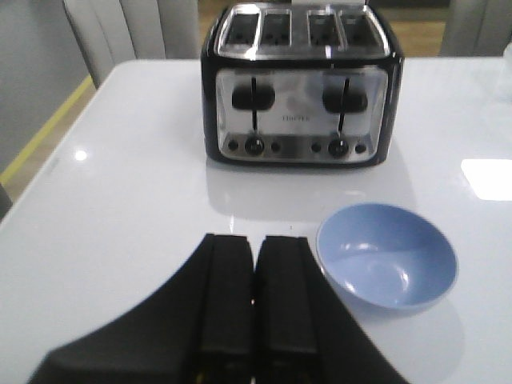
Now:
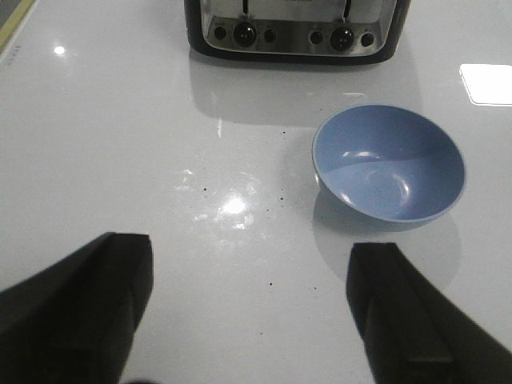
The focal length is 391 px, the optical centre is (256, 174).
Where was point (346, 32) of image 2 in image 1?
[342, 143]
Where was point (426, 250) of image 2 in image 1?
[430, 337]
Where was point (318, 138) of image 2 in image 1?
[322, 232]
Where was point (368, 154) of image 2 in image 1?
[368, 246]
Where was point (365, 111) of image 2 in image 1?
[362, 208]
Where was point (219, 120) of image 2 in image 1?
[231, 217]
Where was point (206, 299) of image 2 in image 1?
out of view
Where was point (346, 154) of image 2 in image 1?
[347, 246]
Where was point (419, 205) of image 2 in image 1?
[419, 292]
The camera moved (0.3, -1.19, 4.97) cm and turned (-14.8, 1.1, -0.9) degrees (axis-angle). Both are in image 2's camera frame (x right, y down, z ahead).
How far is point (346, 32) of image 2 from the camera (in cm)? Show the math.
In image 1: (342, 143)
Lens distortion: small
With the camera's turn undone = (342, 143) rotated by (14.8, -1.1, 0.9) degrees = (340, 39)
Disparity in y = 39 − 32 = 7 px, too small to triangulate
Depth by eye ≈ 45.5 cm
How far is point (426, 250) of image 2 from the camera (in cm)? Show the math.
In image 1: (430, 337)
Lens distortion: small
With the camera's turn undone = (430, 337) rotated by (14.8, -1.1, 0.9) degrees = (408, 229)
Disparity in y = 229 − 250 = -21 px
Pixels from centre = 229 − 174 = 55 px
Depth = (focal length × move down − pixels from centre × move ahead) ÷ disparity = (391 × (-1.19) − 55 × 4.97) ÷ (-21) = (-465.29 − 273.35) ÷ (-21) = -738.64 ÷ (-21) = 35.2 cm
